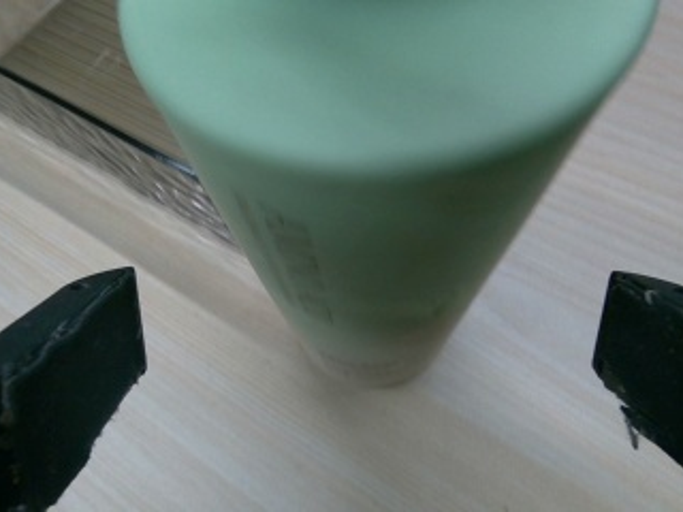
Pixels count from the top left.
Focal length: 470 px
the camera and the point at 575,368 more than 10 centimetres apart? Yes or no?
yes

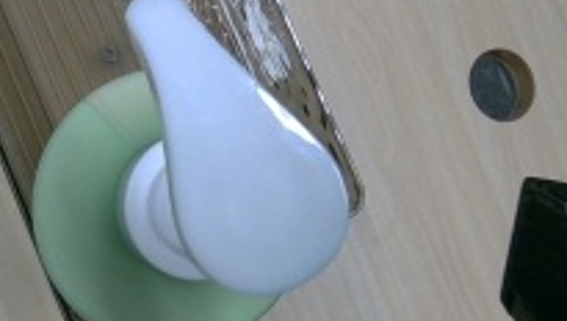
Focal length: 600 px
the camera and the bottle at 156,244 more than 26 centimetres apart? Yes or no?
no

